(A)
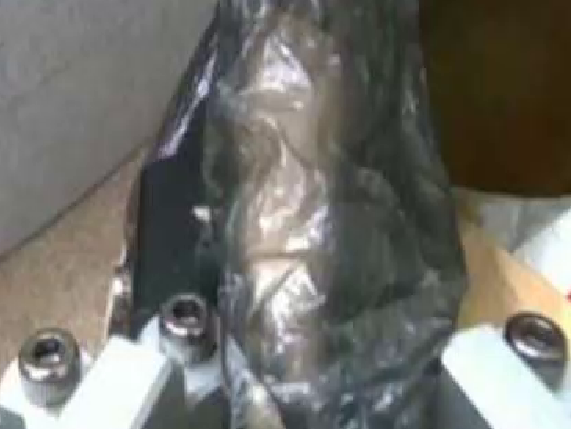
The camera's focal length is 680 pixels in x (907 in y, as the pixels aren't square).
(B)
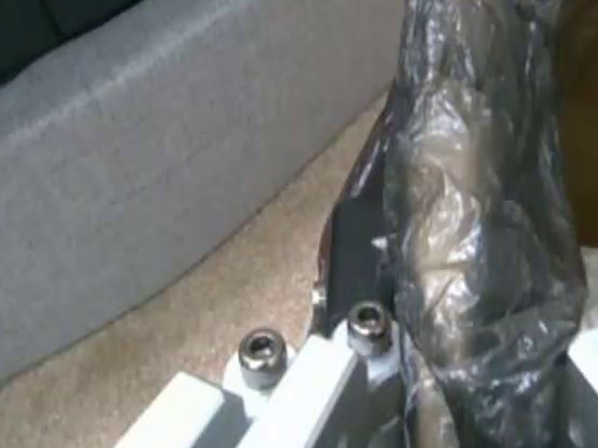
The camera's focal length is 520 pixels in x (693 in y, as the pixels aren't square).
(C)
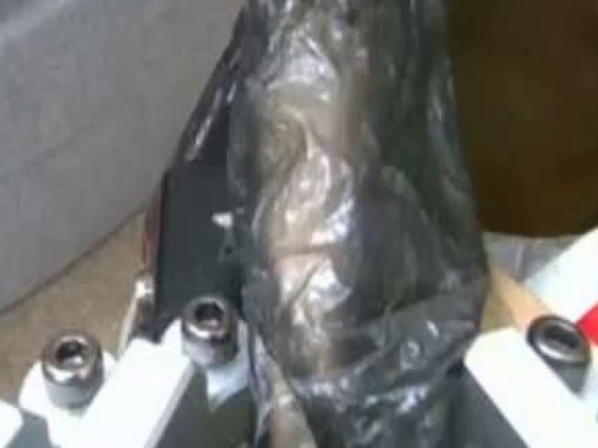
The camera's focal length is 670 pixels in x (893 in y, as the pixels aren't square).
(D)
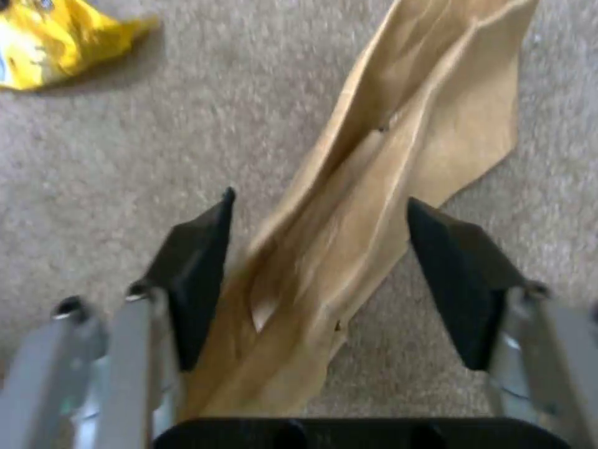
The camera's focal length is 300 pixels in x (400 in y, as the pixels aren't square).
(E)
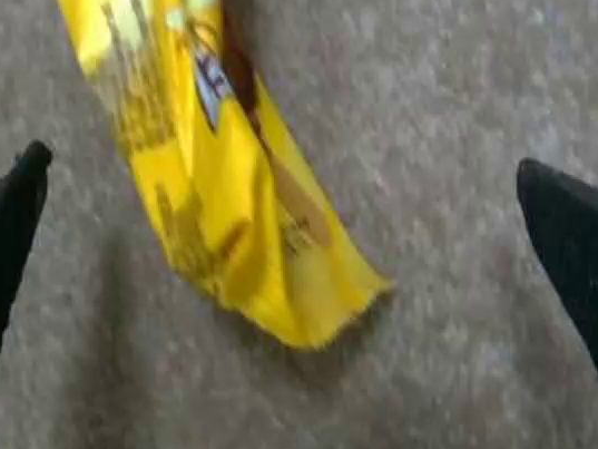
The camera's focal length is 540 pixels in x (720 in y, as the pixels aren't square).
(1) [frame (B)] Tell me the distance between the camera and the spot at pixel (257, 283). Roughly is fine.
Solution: 46 cm, roughly.
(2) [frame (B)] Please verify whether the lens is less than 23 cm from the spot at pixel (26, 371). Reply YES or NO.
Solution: NO.
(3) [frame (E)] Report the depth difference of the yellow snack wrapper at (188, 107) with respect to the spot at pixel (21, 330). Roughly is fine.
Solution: -3 cm.
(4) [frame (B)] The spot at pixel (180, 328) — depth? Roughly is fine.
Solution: Roughly 45 cm.
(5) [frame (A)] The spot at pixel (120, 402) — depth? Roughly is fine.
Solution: Around 8 cm.
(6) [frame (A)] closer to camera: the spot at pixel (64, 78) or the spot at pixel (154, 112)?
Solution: The spot at pixel (64, 78), it seems.
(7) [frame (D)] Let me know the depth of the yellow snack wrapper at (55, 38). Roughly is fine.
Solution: Maybe 21 cm.
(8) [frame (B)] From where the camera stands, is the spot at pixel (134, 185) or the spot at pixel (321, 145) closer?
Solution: The nearer one is the spot at pixel (134, 185).
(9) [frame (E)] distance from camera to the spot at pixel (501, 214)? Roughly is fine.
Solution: It's about 16 cm away.
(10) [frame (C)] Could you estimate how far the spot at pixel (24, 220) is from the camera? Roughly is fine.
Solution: Around 39 cm.
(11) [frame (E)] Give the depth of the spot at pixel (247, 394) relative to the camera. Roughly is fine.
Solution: Approximately 14 cm.
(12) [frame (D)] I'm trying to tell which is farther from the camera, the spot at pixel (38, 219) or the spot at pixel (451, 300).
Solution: I think the spot at pixel (38, 219).
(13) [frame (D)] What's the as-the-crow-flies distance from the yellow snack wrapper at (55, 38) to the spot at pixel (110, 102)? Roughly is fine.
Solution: Straight line: 4 cm.
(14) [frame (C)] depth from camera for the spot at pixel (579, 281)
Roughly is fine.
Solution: Close to 24 cm.
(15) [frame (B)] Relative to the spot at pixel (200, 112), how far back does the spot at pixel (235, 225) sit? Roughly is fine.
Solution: By about 9 cm.
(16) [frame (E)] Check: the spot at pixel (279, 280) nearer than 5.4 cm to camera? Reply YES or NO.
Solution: NO.
